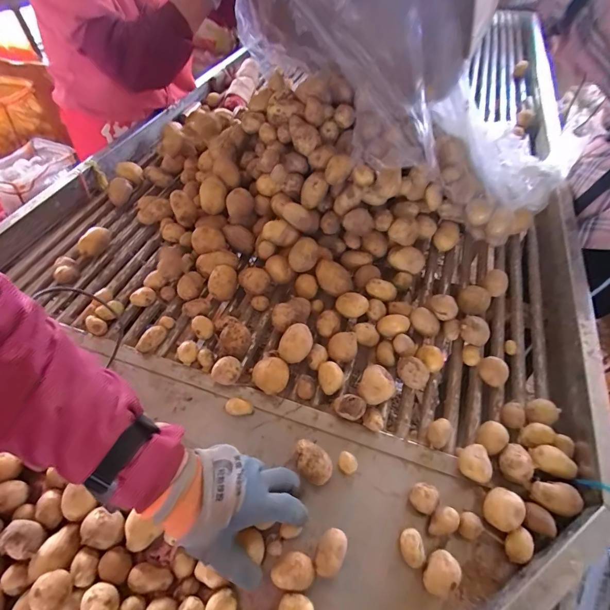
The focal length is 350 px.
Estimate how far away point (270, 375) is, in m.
0.486
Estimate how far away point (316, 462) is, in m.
0.416
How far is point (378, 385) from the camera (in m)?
0.477
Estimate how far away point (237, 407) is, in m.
0.474
